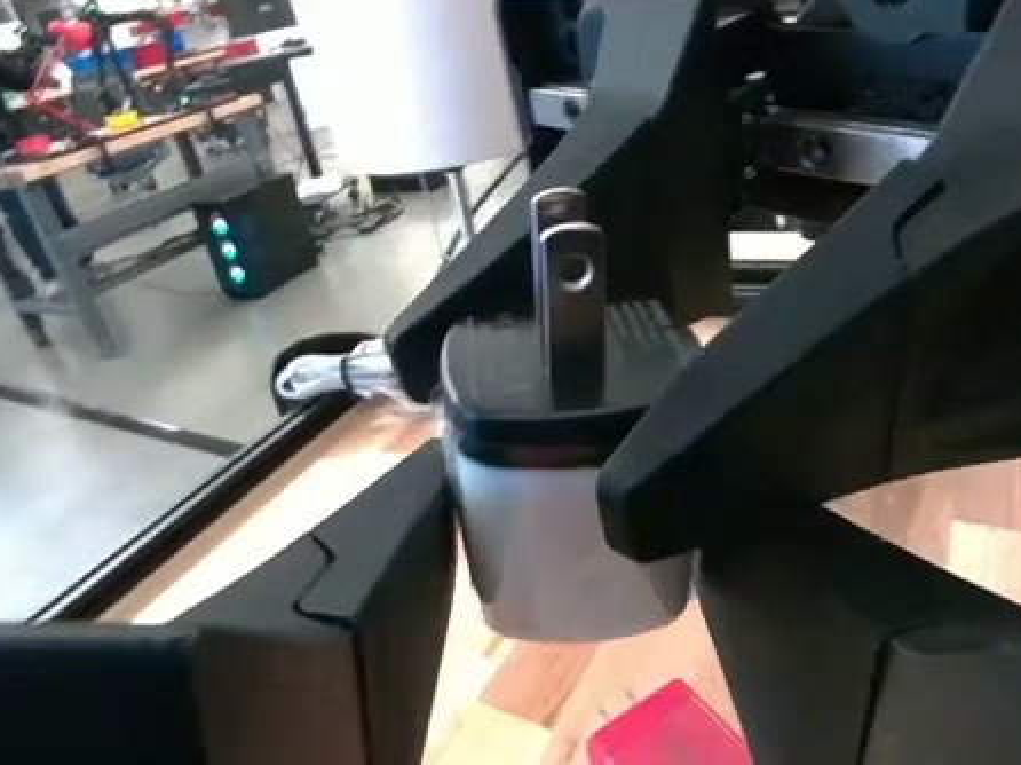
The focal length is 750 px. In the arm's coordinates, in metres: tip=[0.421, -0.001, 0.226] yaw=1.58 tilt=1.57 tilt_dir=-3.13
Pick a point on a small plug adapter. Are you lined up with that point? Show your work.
Small plug adapter: at (559, 541)
Spot straight below the gripper: (577, 488)
Offset right in the picture: about -0.003 m
Offset up in the picture: about -0.026 m
Picture right, in the arm's axes = (cos(yaw), sin(yaw)) = (cos(1.58), sin(1.58)) = (-0.009, 1.000)
Picture up, in the arm's axes = (-sin(yaw), cos(yaw)) = (-1.000, -0.009)
Move = offset right * picture right + offset up * picture up = -0.003 * (-0.009, 1.000) + (-0.026) * (-1.000, -0.009) = (0.026, -0.003) m
New position = tip + move = (0.421, -0.001) + (0.026, -0.003) = (0.447, -0.004) m
Length of the move = sqrt(0.026^2 + (-0.003)^2) = 0.026 m
Lined up (within 0.02 m)? 0.026 >= 0.02, so no
